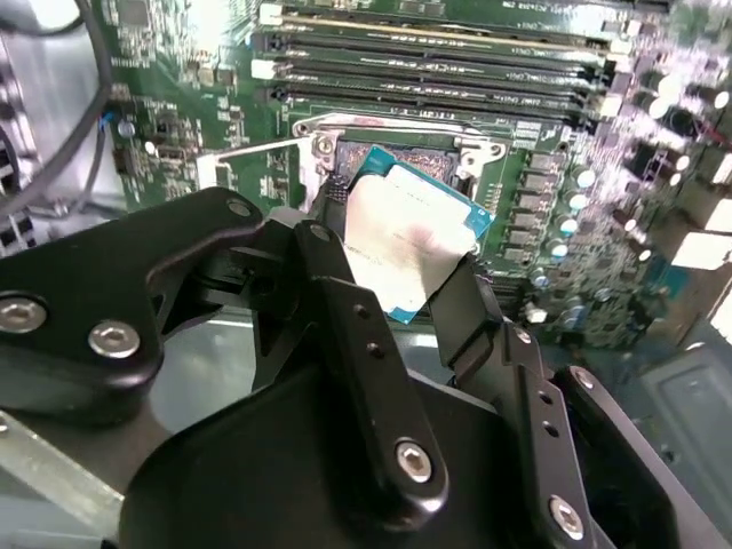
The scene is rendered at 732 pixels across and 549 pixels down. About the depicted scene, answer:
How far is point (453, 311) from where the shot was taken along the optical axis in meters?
0.14

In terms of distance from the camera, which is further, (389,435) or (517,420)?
(517,420)

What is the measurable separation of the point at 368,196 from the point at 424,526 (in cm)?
9.7

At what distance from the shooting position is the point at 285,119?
0.712ft

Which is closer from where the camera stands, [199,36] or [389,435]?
[389,435]

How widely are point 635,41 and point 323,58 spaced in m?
0.13

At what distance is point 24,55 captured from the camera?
0.22m

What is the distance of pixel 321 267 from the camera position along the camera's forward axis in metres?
0.10

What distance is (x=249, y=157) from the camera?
22.8 centimetres

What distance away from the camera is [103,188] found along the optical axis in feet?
0.84

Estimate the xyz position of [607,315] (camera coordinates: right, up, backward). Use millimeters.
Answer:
(146, -26, -270)

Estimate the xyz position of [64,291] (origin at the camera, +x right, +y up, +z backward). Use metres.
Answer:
(-0.042, -0.003, -0.064)

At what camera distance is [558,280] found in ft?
0.85

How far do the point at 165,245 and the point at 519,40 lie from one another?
0.18m

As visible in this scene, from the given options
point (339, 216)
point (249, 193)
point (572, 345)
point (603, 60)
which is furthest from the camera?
point (572, 345)

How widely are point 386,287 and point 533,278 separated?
0.428 feet

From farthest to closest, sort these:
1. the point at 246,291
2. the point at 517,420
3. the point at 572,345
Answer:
1. the point at 572,345
2. the point at 246,291
3. the point at 517,420

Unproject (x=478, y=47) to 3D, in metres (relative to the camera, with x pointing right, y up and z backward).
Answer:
(0.049, 0.097, -0.194)

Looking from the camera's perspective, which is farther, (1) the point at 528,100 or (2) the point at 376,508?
(1) the point at 528,100

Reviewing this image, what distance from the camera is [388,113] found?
21.1cm

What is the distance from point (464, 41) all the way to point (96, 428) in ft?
0.64

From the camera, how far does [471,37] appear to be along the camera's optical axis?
19.2 cm

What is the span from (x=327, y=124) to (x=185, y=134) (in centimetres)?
7.1
